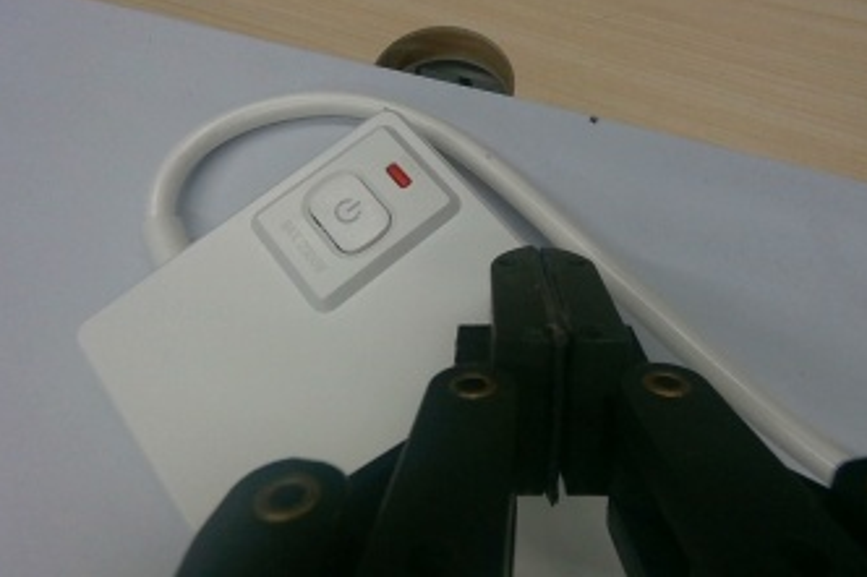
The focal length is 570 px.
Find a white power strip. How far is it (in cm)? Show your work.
Location: (267, 353)
Endpoints: (144, 450), (485, 208)
Size in the image = √((485 − 144)² + (450 − 208)²) = 418 px
Actual size ≈ 8.3 cm
Depth = focal length × actual size ÷ size in the image = 570 × 8.3 ÷ 418 = 11.3 cm
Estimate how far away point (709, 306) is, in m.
0.142
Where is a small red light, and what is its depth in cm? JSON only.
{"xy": [393, 168], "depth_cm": 12.7}
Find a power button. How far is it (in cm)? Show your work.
Location: (348, 212)
Endpoints: (326, 230), (369, 192)
Size in the image = √((369 − 326)² + (230 − 192)²) = 57 px
Actual size ≈ 1.2 cm
Depth = focal length × actual size ÷ size in the image = 570 × 1.2 ÷ 57 = 12.0 cm
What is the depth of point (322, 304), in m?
0.117
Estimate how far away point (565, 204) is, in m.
0.152
